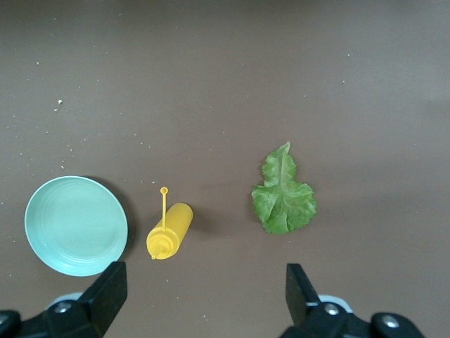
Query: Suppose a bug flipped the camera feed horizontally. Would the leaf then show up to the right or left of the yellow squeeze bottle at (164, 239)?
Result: left
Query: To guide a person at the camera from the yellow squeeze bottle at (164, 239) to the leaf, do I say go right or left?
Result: right
